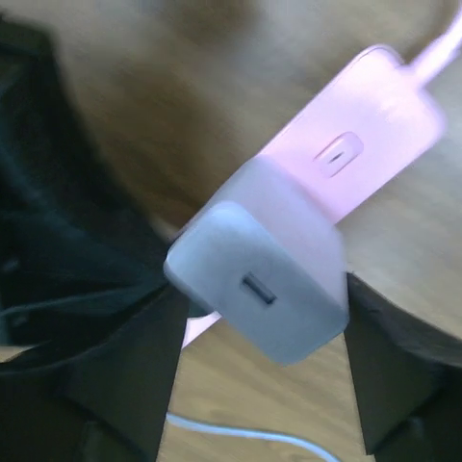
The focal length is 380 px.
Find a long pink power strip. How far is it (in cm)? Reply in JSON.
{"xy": [374, 119], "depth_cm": 13.9}
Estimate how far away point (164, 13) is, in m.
0.16
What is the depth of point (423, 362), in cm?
6.6
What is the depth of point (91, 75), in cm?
17.3
